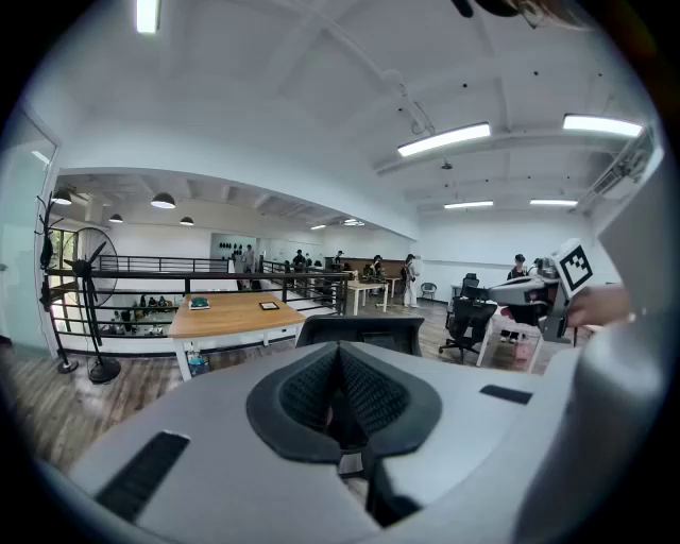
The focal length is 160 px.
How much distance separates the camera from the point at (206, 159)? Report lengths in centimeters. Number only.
133.5
